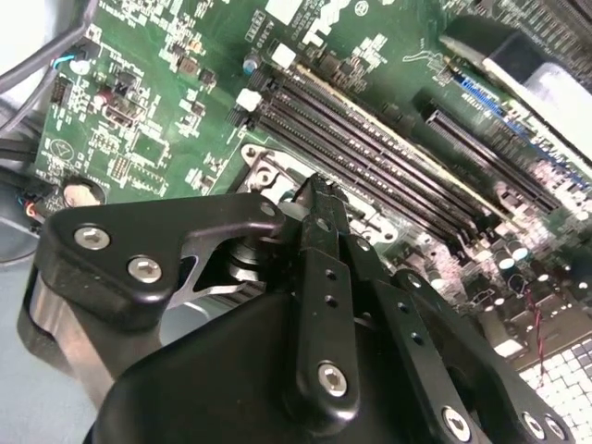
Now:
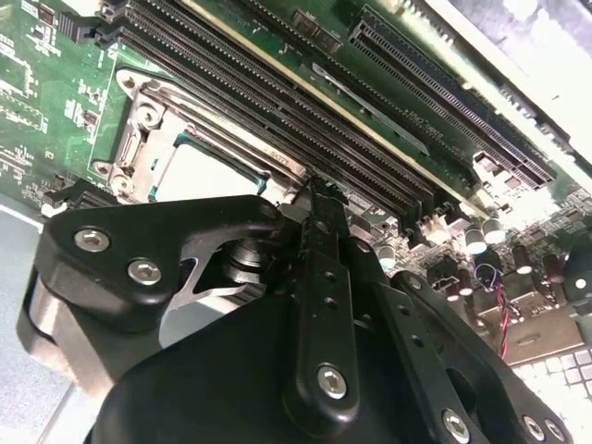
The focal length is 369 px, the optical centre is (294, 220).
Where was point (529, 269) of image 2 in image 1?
[546, 277]
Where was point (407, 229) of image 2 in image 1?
[458, 252]
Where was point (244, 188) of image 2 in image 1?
hidden
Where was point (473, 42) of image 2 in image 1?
[558, 127]
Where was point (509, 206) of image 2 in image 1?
[526, 230]
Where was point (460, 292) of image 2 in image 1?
[495, 302]
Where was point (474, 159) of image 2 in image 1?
[501, 197]
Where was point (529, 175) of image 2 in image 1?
[543, 204]
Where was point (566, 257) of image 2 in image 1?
[568, 267]
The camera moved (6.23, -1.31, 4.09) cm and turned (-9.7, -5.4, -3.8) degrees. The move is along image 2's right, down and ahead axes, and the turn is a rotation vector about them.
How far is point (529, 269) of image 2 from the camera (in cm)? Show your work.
Same point in image 1: (546, 277)
Lens distortion: small
With the camera's turn undone = (546, 277) rotated by (9.7, 5.4, 3.8) degrees = (593, 235)
Shift in x = 593 - 529 = 64 px
Pixels from centre = 593 - 294 = 299 px
Depth = (focal length · move right - pixels from centre · move ahead) / shift = (369 · 6.23 - 299 · 4.09) / 64 = (2298.87 - 1222.91) / 64 = 1075.96 / 64 = 16.8 cm
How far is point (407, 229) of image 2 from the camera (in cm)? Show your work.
Same point in image 1: (458, 252)
Lens distortion: small
With the camera's turn undone = (458, 252) rotated by (9.7, 5.4, 3.8) degrees = (501, 202)
Shift in x = 501 - 407 = 94 px
Pixels from centre = 501 - 294 = 207 px
Depth = (focal length · move right - pixels from centre · move ahead) / shift = (369 · 6.23 - 207 · 4.09) / 94 = (2298.87 - 846.63) / 94 = 1452.24 / 94 = 15.4 cm
